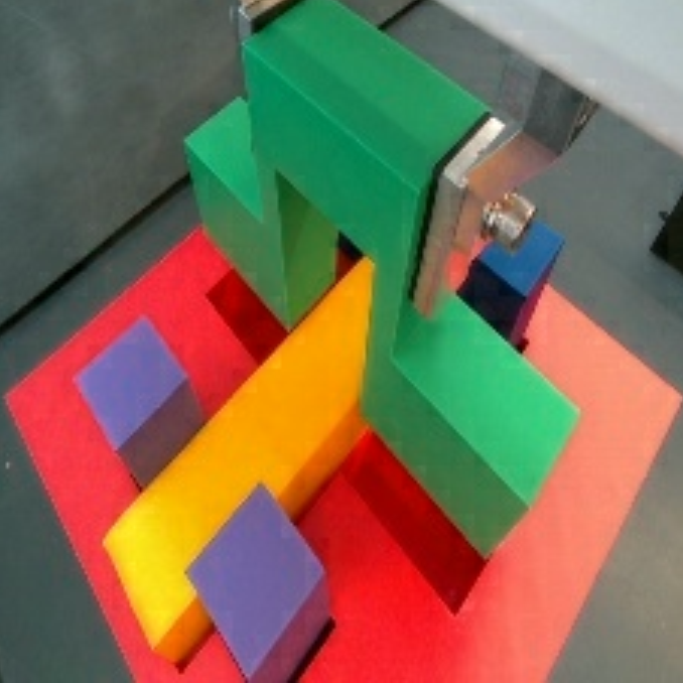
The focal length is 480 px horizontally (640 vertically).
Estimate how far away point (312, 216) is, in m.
0.189
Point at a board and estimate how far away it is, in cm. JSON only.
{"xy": [569, 527], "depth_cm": 19.2}
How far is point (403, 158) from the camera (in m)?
0.116
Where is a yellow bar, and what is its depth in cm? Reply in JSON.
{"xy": [258, 439], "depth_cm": 18.6}
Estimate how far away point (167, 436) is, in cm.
17.6
